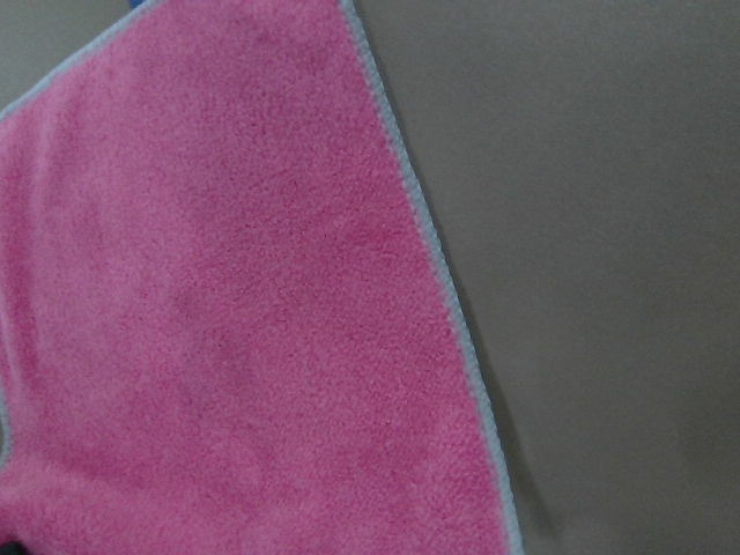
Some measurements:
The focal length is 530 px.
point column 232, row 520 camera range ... 217 mm.
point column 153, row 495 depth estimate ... 231 mm.
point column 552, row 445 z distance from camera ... 172 mm.
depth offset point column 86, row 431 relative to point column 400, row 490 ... 56 mm.
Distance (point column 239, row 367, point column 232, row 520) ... 64 mm.
